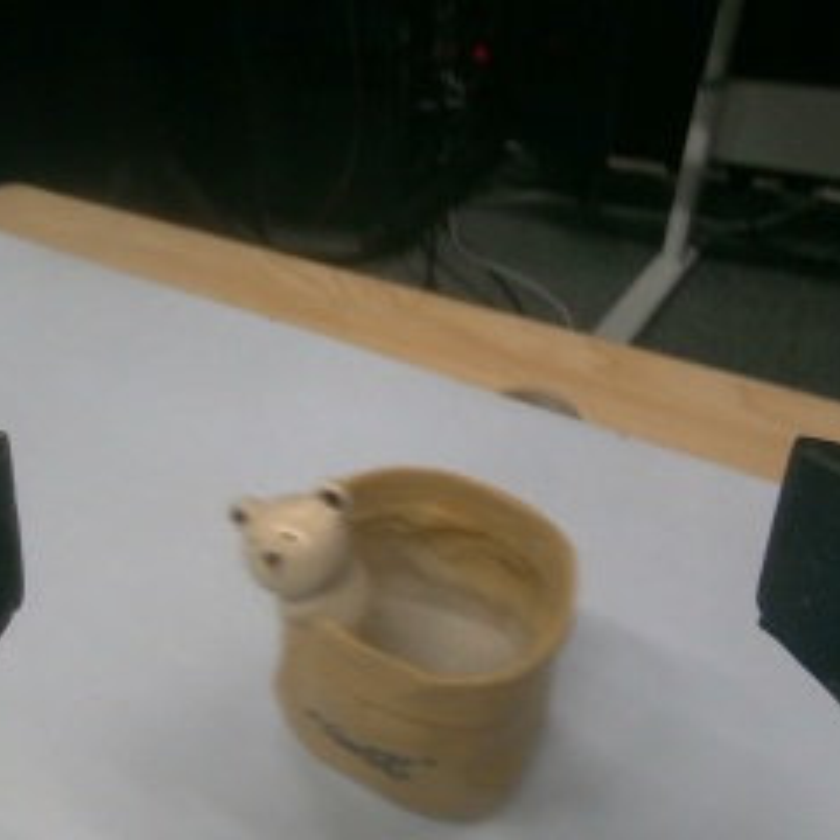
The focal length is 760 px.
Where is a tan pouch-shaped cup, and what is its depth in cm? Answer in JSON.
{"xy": [411, 694], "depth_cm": 18.3}
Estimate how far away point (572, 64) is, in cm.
161.0
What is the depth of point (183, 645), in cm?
27.7
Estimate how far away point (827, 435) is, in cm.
35.3
